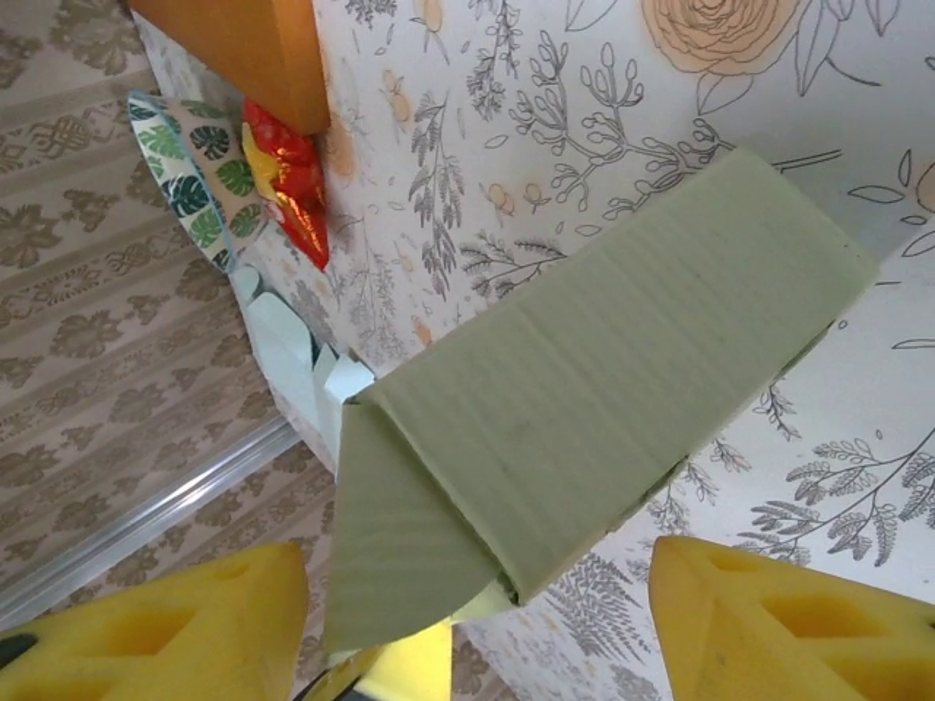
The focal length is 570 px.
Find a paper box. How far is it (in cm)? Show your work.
Pixel: (517, 441)
Endpoints: (500, 304), (635, 508)
Span in the image = sqrt((635 - 500)^2 + (508 - 304)^2) = 245 px
Actual span: about 4.1 cm
Distance = focal length * actual span / span in the image = 570 * 4.1 / 245 = 9.5 cm
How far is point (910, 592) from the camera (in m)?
0.173
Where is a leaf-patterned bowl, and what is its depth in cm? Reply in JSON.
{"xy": [190, 145], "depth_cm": 32.5}
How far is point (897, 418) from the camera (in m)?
0.147
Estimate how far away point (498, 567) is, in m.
0.086
